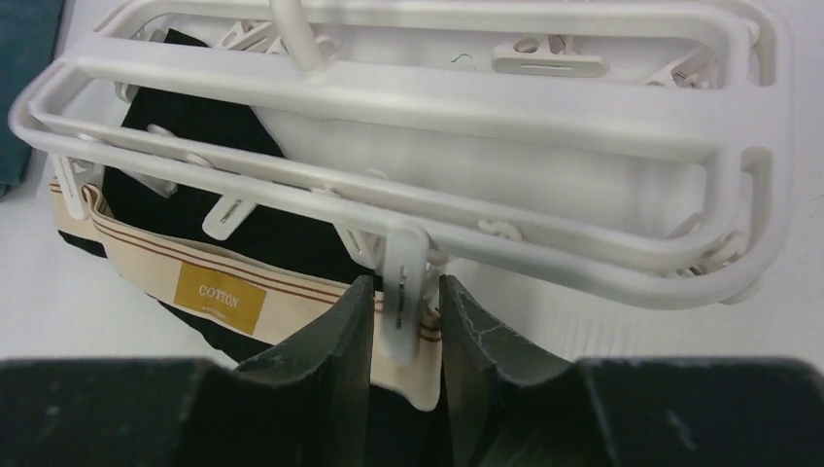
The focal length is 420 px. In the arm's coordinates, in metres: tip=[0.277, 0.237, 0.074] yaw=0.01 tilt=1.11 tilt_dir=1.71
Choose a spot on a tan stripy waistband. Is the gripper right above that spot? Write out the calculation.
Tan stripy waistband: pixel (256, 297)
Spot straight below the gripper: (405, 282)
Gap right in the picture: about -0.089 m
Gap up in the picture: about -0.001 m
Picture right, in the arm's axes = (cos(yaw), sin(yaw)) = (cos(0.01), sin(0.01)) = (1.000, 0.010)
Picture up, in the arm's axes = (-sin(yaw), cos(yaw)) = (-0.010, 1.000)
Move = gap right * picture right + gap up * picture up = -0.089 * (1.000, 0.010) + (-0.001) * (-0.010, 1.000) = (-0.089, -0.002) m
Target = tip + move = (0.277, 0.237) + (-0.089, -0.002) = (0.188, 0.235) m
Length of the move = sqrt((-0.089)^2 + (-0.002)^2) = 0.089 m
Lined up (within 0.02 m)? 0.089 >= 0.02, so no
